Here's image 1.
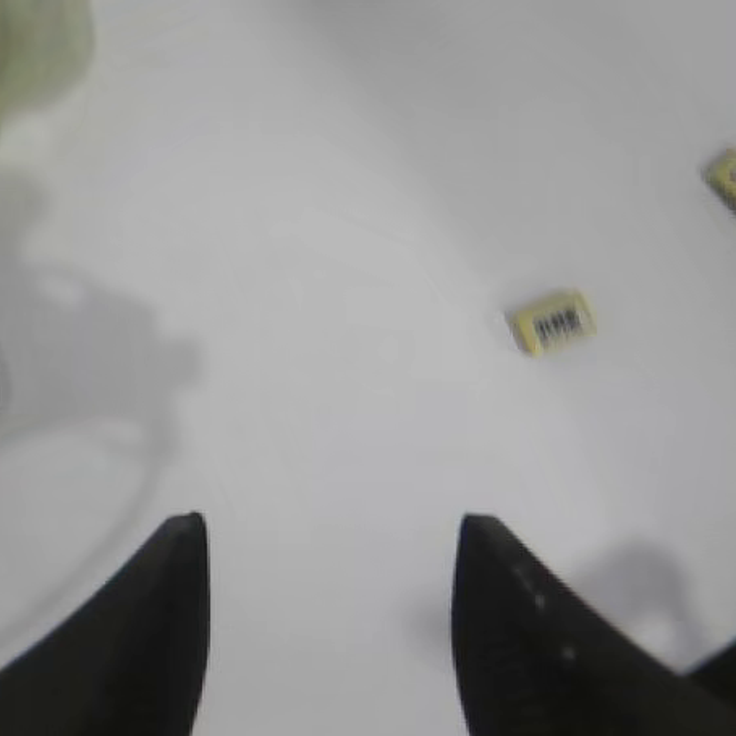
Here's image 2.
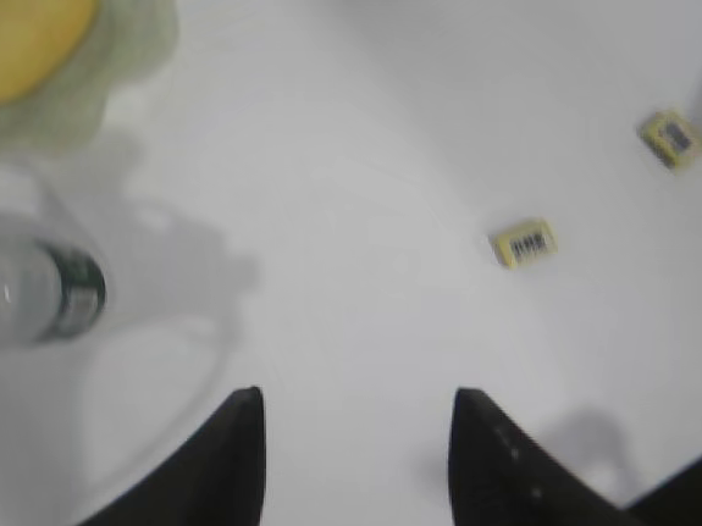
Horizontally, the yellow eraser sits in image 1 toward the right.
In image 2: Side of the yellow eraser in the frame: right.
